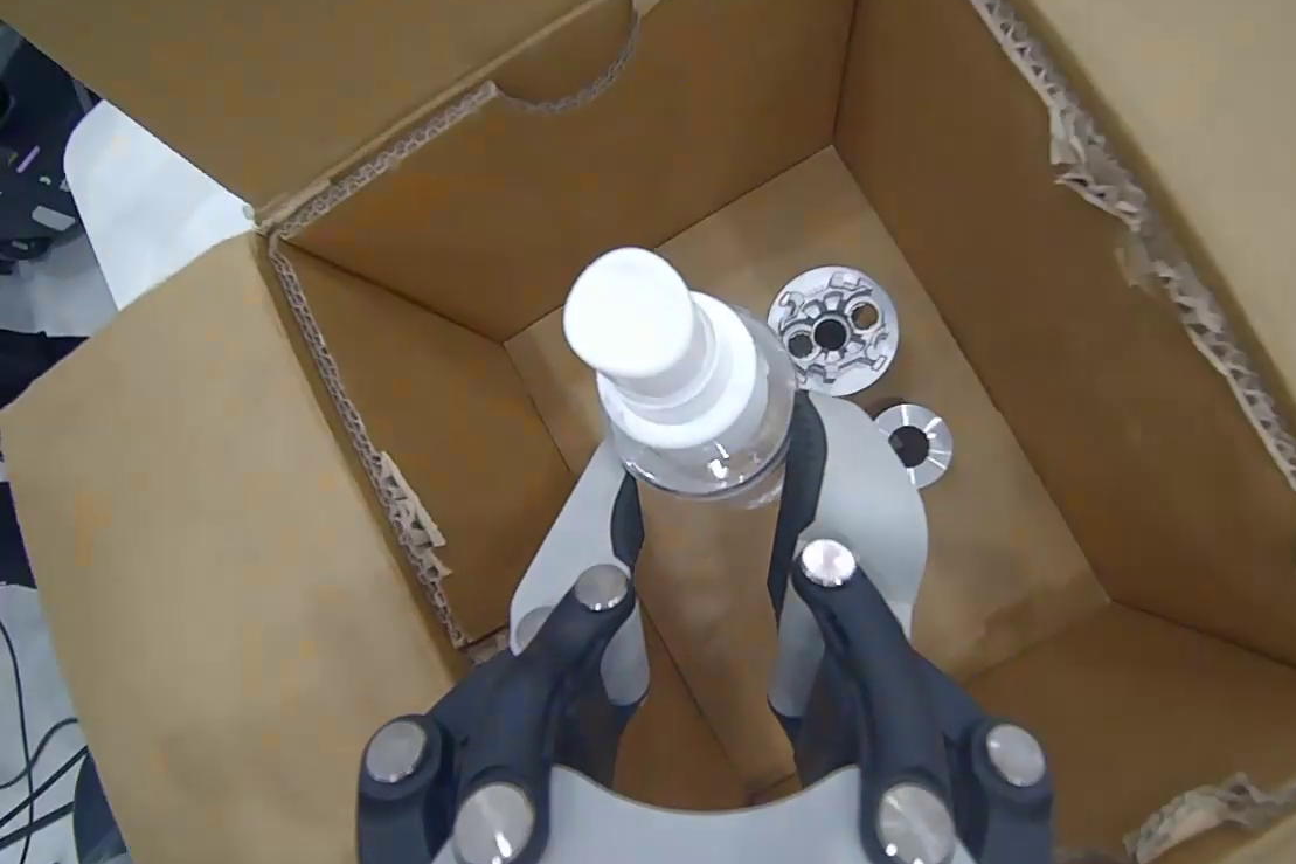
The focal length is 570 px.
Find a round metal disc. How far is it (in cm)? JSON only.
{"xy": [916, 427], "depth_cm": 25.6}
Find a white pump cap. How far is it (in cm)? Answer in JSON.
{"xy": [678, 363], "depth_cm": 7.8}
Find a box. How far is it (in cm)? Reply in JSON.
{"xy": [1139, 92], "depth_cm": 14.9}
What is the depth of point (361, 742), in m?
0.15
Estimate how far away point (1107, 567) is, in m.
0.27
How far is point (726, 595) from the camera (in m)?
0.30
